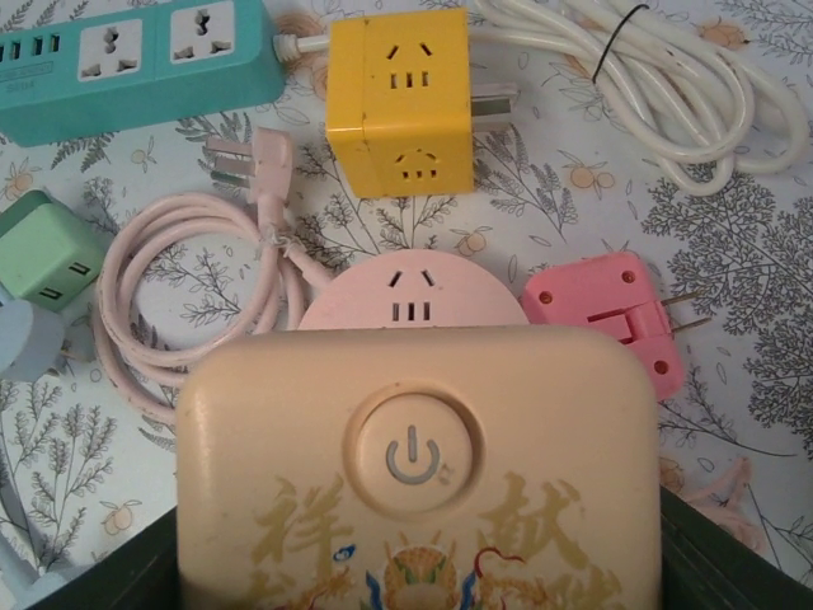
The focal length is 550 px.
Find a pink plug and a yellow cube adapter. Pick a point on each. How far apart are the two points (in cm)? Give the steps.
Pink plug: at (593, 292), depth ≈ 23.1 cm
Yellow cube adapter: at (403, 104), depth ≈ 21.5 cm
Gap in the image plane ≈ 10.9 cm
Depth gap = 23.1 - 21.5 = 1.6 cm
Distance = √(gap in the image plane² + depth gap²) = √(10.9² + 1.6²) = 11.0 cm
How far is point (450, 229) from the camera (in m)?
0.26
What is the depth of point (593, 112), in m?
0.27
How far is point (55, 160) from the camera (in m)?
0.30
